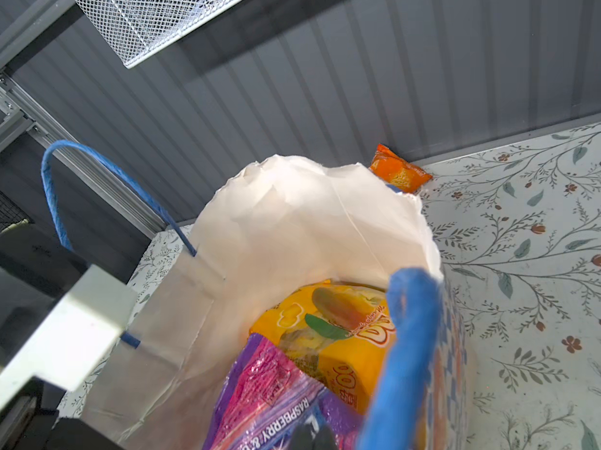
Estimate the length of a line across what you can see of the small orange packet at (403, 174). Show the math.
True span ≈ 9.7 cm
Edges: (374, 156), (420, 185)
Span in pixels = √((420 − 374)² + (185 − 156)²) = 54 px
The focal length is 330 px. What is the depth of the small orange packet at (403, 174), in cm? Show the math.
Distance from the camera = focal length × true span / span in pixels = 330 × 9.7 / 54 = 59.3 cm
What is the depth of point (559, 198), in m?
0.44
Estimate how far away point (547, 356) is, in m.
0.34
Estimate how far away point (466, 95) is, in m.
0.53
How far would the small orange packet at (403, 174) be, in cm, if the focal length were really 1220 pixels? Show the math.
Distance from the camera = focal length × true span / span in pixels = 1220 × 9.7 / 54 = 219.1 cm
